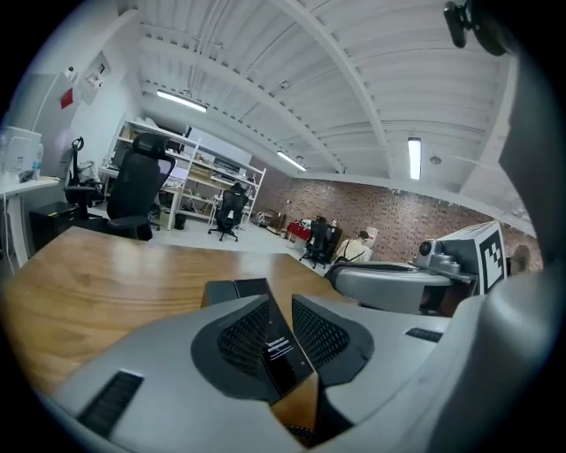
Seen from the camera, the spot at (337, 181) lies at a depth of 392.3 centimeters.
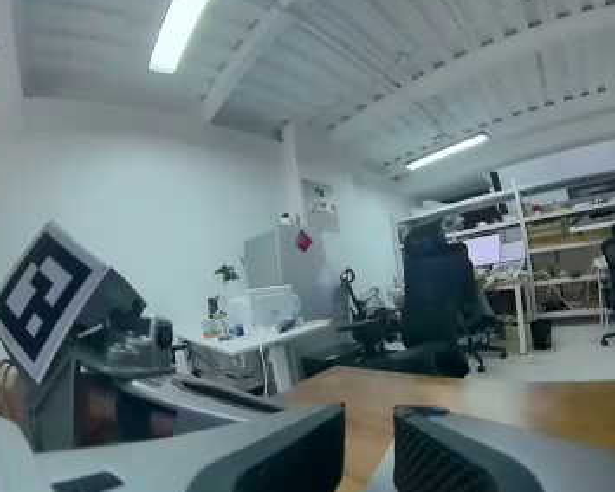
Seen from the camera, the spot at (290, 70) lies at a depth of 228.9 centimeters.
